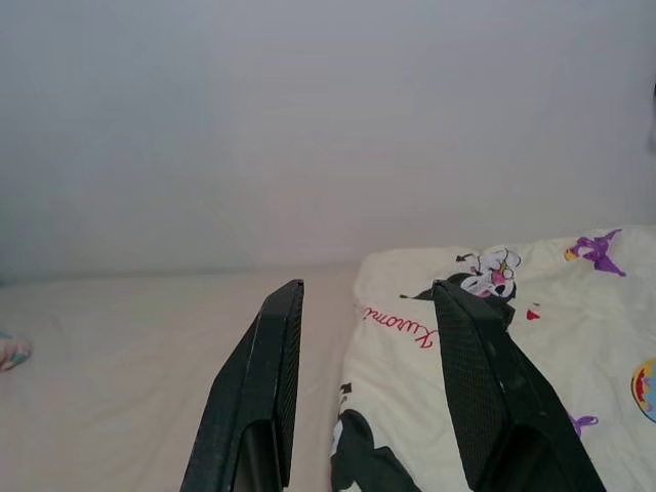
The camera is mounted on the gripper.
Along the viewing direction, how far away is the point at (596, 292)? Answer in a sentence.
The depth is 707 millimeters.
So how far away from us is the point at (545, 282) in this picture? Tell me briefly.
Maybe 748 millimeters.
How far off is the point at (55, 374) from whoever took this picture? Answer in a sentence.
Its depth is about 844 millimeters.
Please identify which of the point at (37, 363) and the point at (372, 477) is nearest the camera. Answer in a sentence.
Pretty sure it's the point at (372, 477).
How far away from the viewer does the point at (597, 130) sit? Answer in a sentence.
It's 834 millimeters away.
Estimate how far from the lens the point at (583, 420) is. Tell me briefly.
About 512 millimeters from the camera.
